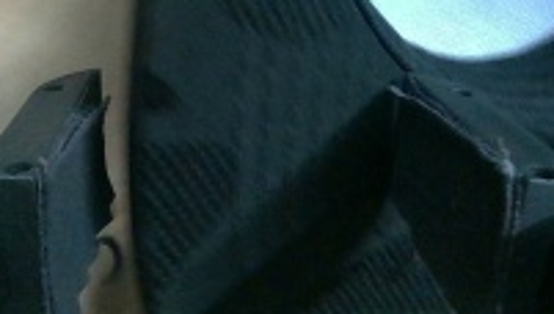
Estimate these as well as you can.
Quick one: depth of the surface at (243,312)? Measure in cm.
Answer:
9.7
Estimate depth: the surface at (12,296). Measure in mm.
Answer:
72
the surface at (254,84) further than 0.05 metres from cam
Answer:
yes
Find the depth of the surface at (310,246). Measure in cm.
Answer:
9.8
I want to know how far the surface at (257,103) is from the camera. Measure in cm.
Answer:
9.1
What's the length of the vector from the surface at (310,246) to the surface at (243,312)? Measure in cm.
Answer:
1.5
